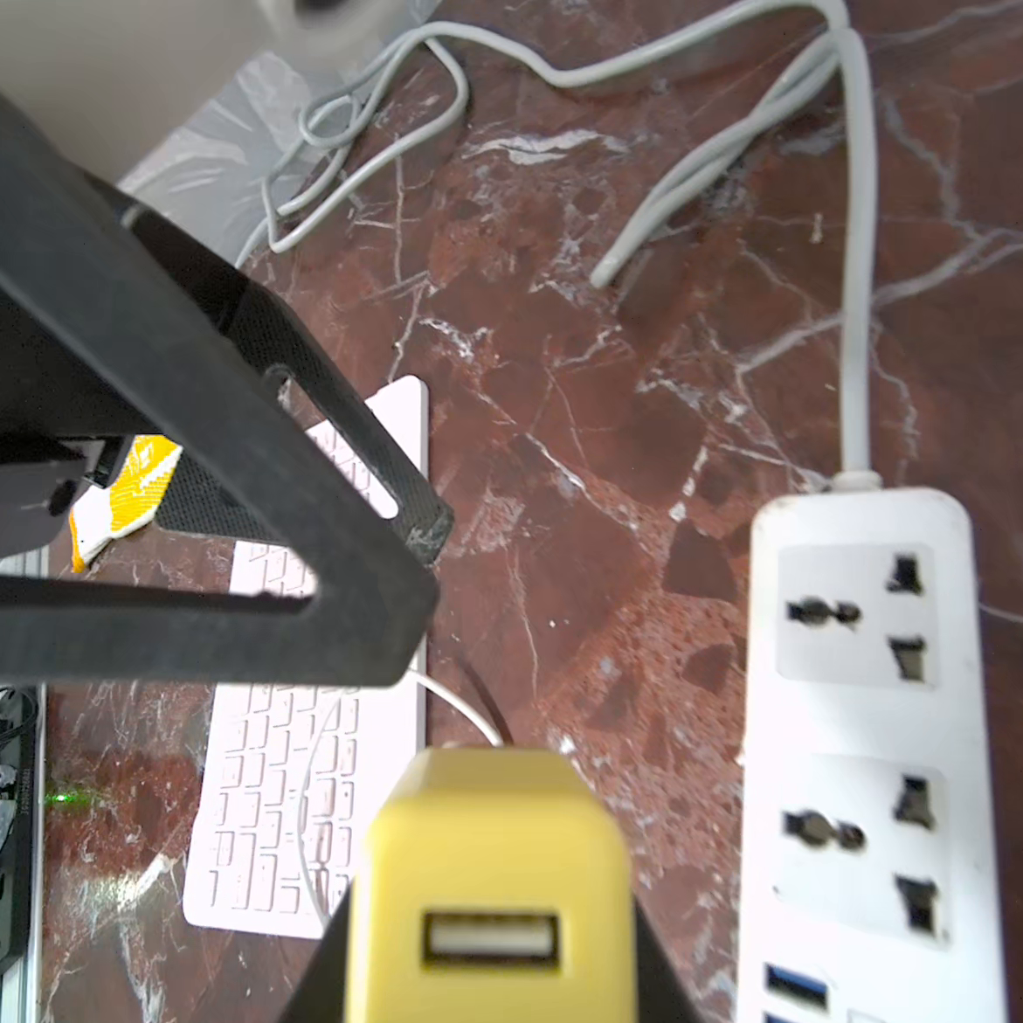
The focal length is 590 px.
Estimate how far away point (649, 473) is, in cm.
22.8
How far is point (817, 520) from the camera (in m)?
0.160
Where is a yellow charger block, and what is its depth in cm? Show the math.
Location: (529, 832)
Endpoints: (352, 898), (632, 898)
Apparent span = 632 - 352 = 280 px
Real span ≈ 2.6 cm
Depth = focal length × real span / apparent span = 590 × 2.6 / 280 = 5.5 cm
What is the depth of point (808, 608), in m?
0.155
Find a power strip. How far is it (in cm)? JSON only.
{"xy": [873, 941], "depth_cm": 12.7}
